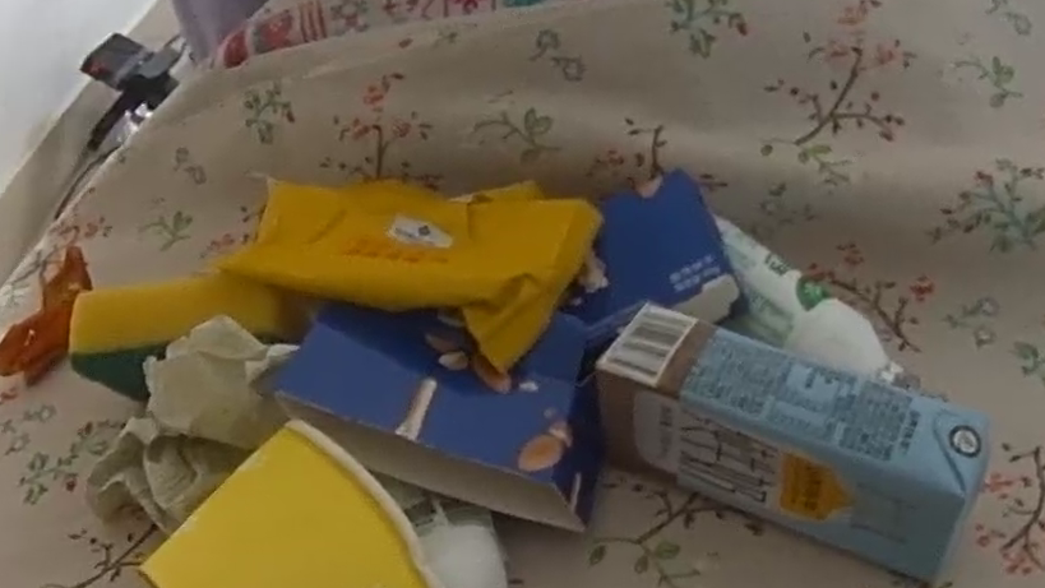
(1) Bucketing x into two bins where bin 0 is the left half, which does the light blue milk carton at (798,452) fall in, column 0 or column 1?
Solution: column 1
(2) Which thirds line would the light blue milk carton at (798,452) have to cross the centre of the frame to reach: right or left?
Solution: left
